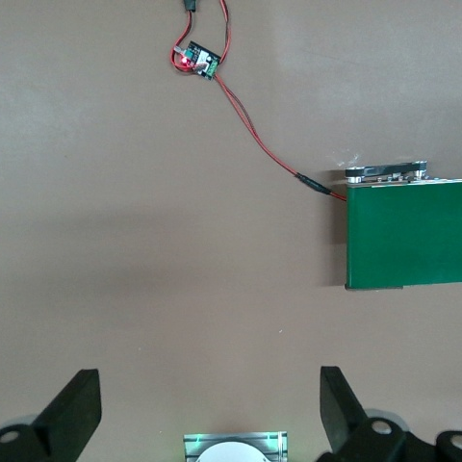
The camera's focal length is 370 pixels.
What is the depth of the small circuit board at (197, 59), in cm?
51.6
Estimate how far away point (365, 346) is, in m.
0.645
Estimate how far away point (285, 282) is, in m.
0.619
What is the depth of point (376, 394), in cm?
67.0
